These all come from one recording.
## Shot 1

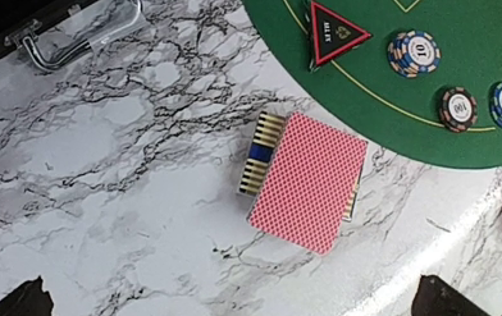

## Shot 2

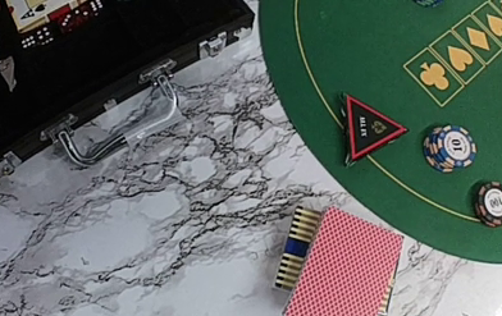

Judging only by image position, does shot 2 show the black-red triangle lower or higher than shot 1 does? lower
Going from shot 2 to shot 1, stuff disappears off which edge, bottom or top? top
